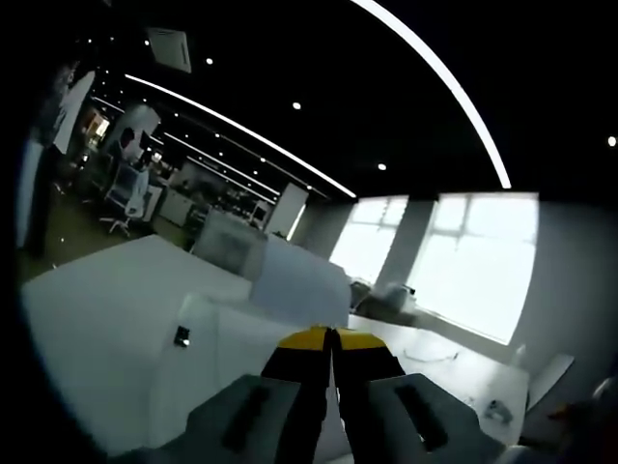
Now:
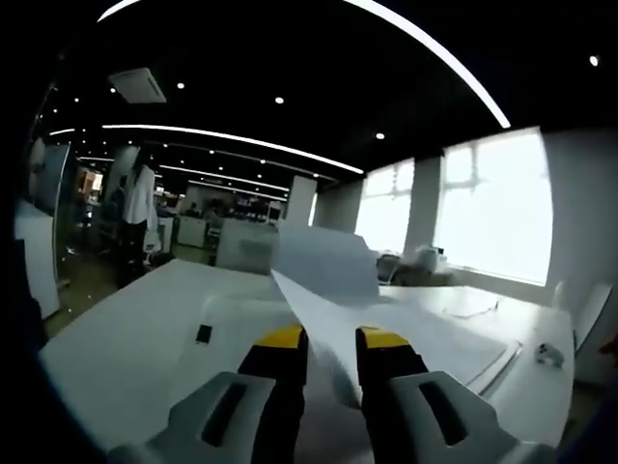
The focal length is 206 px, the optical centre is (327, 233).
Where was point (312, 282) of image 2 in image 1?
[288, 302]
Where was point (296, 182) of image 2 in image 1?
[289, 189]
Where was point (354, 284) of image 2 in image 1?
[327, 312]
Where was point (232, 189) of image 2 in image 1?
[225, 178]
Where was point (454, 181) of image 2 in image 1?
[442, 227]
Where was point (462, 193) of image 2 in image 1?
[447, 241]
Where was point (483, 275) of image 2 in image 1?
[449, 324]
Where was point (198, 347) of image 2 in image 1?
[176, 351]
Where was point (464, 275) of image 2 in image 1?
[431, 319]
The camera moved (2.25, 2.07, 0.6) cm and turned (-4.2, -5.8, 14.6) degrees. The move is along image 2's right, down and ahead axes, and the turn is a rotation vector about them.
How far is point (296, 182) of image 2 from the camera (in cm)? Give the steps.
Match in image 1: (289, 189)
Lens distortion: small
Corrected for the turn = (289, 189) rotated by (4.2, 5.8, -14.6) degrees = (298, 182)
Shift in x = 298 - 296 = 2 px, too small to triangulate
Estimated depth ≈ 583.6 cm
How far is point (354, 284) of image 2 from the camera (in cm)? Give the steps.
Match in image 1: (327, 312)
Lens distortion: small
Corrected for the turn = (327, 312) rotated by (4.2, 5.8, -14.6) degrees = (365, 291)
Shift in x = 365 - 354 = 11 px
Pixels from centre = 365 - 327 = 38 px
Depth = (focal length × move right - pixels from centre × move ahead) / shift = (206 × 2.25 - 38 × 0.6) / 11 = (463.5 - 22.8) / 11 = 440.7 / 11 = 40.1 cm
